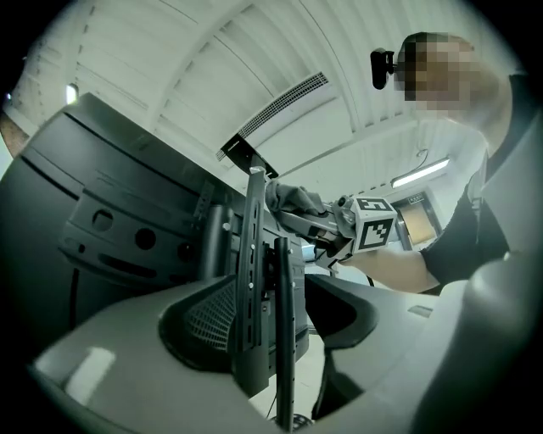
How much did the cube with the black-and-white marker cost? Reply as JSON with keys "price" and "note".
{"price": null, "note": "can't tell the price from a photo"}
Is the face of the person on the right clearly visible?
No, it's pixelated.
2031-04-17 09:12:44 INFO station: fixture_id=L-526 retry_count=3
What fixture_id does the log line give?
The fixture_id in the log line is L-526.
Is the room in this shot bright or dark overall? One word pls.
Bright
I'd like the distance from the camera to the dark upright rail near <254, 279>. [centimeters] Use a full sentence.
The depth at the dark upright rail near <254, 279> is 28.2 centimetres.
